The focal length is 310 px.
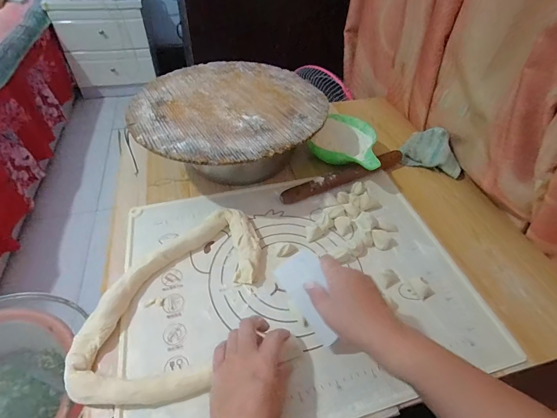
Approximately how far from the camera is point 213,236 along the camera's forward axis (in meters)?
0.524

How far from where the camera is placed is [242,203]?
57.9 centimetres

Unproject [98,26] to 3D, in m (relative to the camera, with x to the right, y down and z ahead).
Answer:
(-0.931, -0.948, 1.616)

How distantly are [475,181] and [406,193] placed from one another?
139mm

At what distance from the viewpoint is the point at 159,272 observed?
0.475 m

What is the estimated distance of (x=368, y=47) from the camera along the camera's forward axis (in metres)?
0.886

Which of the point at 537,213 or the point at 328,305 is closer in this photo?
the point at 328,305

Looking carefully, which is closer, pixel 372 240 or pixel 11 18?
pixel 372 240

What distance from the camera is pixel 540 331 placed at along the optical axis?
1.406 feet

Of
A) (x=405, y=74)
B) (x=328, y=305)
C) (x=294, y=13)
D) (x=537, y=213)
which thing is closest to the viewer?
(x=328, y=305)

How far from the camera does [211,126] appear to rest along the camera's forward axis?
527mm

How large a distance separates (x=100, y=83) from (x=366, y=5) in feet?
5.324

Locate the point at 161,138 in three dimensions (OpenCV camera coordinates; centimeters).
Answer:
(-18.8, -11.3, 50.1)

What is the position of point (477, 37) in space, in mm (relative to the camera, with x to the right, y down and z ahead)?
(351, -302, 551)

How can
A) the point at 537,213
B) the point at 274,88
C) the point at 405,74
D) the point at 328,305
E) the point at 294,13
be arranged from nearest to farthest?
the point at 328,305 < the point at 537,213 < the point at 274,88 < the point at 405,74 < the point at 294,13

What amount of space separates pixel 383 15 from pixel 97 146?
4.371 ft

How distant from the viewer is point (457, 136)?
0.661 meters

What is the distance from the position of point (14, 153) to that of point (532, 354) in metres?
1.549

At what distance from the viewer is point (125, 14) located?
162.0cm

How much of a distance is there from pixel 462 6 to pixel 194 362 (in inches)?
28.83

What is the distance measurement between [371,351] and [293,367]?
0.114 metres

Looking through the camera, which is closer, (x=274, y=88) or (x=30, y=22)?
(x=274, y=88)

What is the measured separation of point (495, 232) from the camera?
0.544 metres
